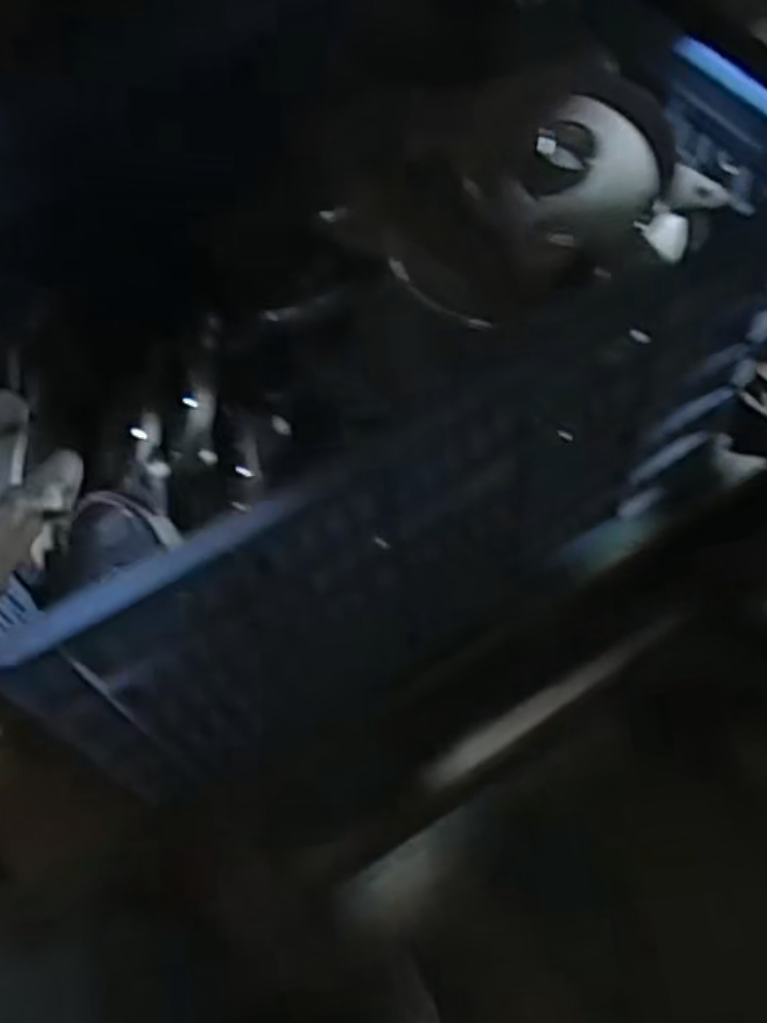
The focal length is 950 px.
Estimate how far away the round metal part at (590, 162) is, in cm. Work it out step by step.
Opposite edges: (519, 177), (660, 176)
Physical size ≈ 9.0 cm
Apparent size = sqrt((660 - 519)^2 + (177 - 176)^2) = 141 px
Depth = focal length * physical size / apparent size = 950 * 9.0 / 141 = 60.6 cm
